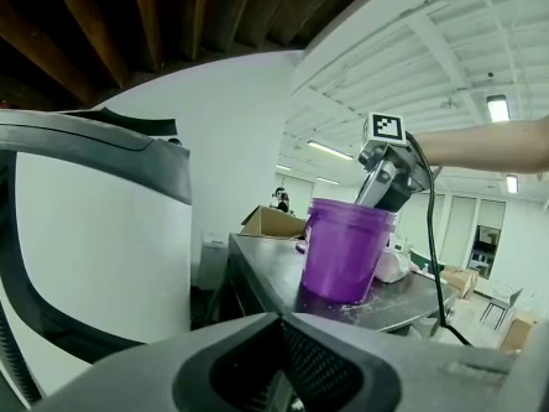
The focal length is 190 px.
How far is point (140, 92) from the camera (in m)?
0.996
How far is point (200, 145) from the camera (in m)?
1.306
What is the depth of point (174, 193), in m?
0.271
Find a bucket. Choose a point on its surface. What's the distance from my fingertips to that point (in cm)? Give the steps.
Where the fingertips would meet: pixel (288, 307), depth ≈ 11.0 cm
Bucket: pixel (346, 235), depth ≈ 27.9 cm
Forward = object depth − fingertip depth = 27.9 − 11.0 = 16.9 cm
Right of the fingertips ≈ 10.2 cm
Down from the fingertips ≈ -3.2 cm
Total distance = √(forward² + right² + down²) = √(16.9² + 10.2² + (-3.2)²) = 20.0 cm
